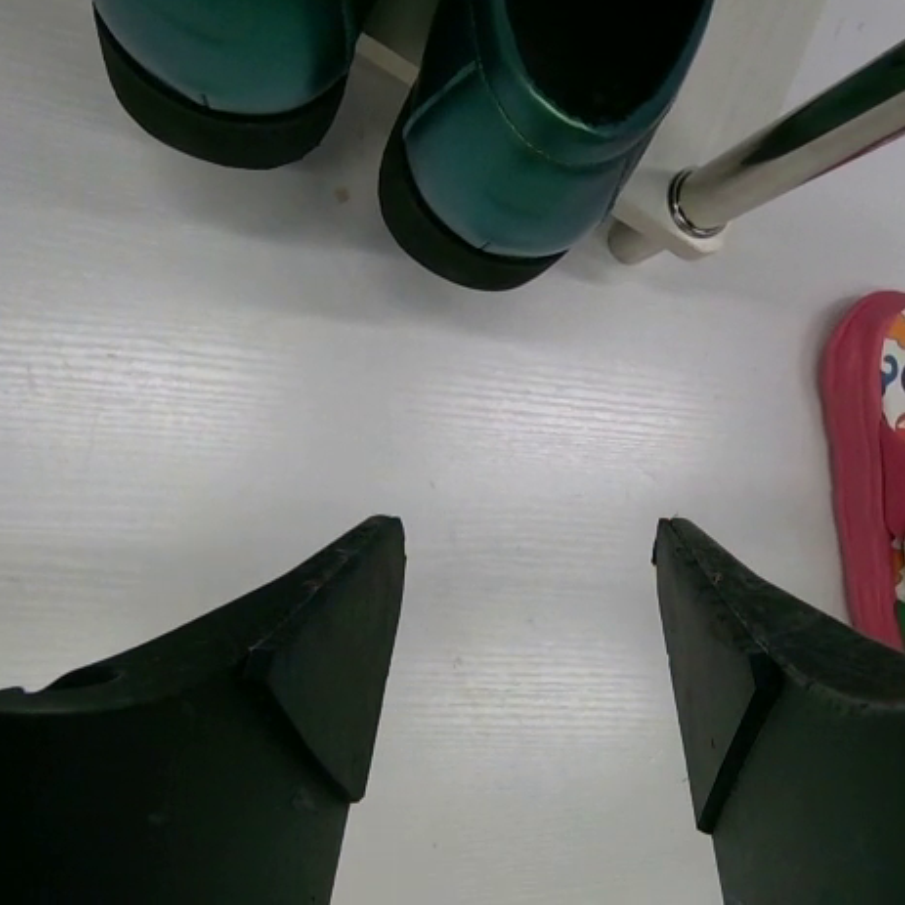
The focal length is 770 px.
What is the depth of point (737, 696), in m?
0.086
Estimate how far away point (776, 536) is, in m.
0.416
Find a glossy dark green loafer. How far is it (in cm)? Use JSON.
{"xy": [556, 65], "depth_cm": 19.7}
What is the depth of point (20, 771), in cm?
4.8
